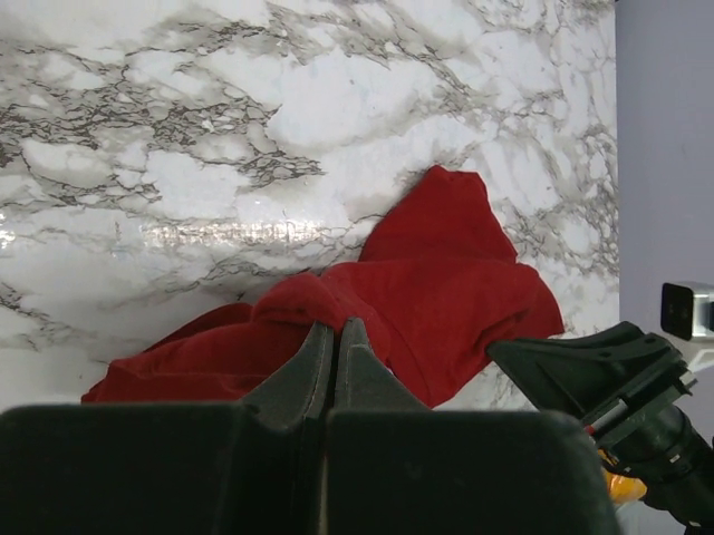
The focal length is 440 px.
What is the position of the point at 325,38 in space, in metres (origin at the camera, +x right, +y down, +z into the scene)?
(-0.027, -0.181, 0.335)

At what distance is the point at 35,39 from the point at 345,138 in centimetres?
20.0

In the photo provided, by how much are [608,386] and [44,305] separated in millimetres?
358

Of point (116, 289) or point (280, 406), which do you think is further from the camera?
point (116, 289)

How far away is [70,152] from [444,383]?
0.272 m

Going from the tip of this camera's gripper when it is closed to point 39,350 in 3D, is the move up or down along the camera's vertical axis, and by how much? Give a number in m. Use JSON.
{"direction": "down", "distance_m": 0.022}

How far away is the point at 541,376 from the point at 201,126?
11.49 inches

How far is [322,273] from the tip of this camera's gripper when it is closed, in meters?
0.159

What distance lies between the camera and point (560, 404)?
1.037ft

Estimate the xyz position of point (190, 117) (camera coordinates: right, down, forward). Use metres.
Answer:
(-0.107, -0.098, 0.273)

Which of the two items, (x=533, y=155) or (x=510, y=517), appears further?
(x=533, y=155)

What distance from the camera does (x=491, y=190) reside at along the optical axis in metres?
0.470

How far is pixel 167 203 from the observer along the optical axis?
0.265m

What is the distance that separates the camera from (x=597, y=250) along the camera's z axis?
0.634 meters

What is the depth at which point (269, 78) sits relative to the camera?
30.6cm

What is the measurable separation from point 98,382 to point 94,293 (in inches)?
1.97

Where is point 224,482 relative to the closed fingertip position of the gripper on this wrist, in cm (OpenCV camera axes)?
(-0.5, -0.1, -11.3)

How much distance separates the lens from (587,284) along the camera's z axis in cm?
61.5

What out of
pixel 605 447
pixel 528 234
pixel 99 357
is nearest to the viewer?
pixel 99 357

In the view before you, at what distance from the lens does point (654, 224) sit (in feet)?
2.235

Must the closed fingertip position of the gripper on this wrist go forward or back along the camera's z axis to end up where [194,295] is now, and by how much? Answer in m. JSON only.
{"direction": "forward", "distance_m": 0.126}

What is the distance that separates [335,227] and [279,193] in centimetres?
5.3

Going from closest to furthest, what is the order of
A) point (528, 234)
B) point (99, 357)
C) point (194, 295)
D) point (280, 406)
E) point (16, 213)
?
point (280, 406) → point (16, 213) → point (99, 357) → point (194, 295) → point (528, 234)

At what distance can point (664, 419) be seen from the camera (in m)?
0.308

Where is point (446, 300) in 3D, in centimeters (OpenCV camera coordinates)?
(6.3, 2.0, 31.7)

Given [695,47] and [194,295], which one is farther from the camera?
[695,47]

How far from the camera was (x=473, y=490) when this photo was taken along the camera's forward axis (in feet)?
0.097
